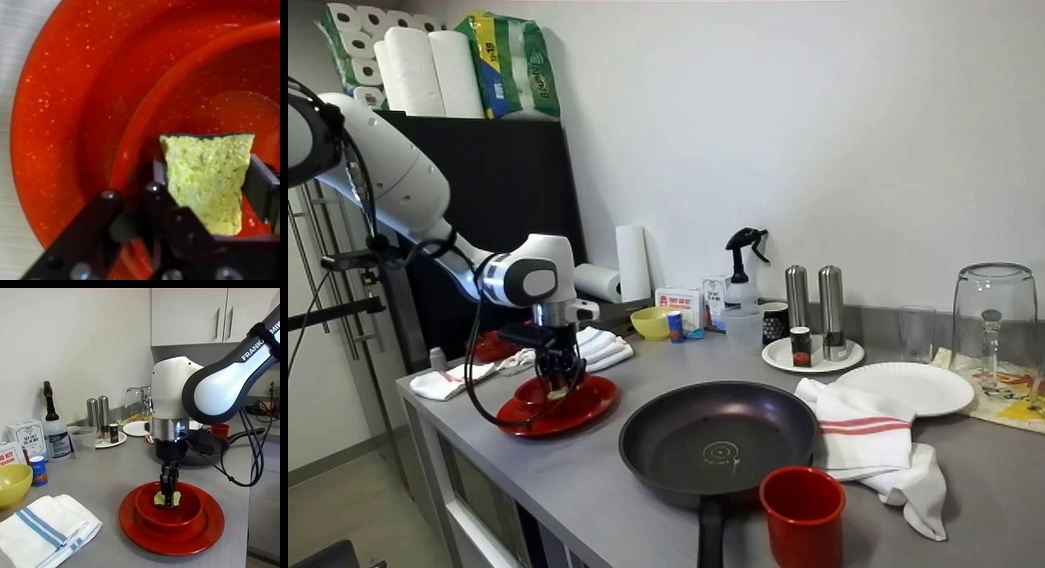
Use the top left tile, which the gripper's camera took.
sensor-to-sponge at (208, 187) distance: 15.4 centimetres.
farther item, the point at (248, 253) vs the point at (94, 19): The point at (94, 19).
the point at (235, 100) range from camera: 18.4 centimetres.
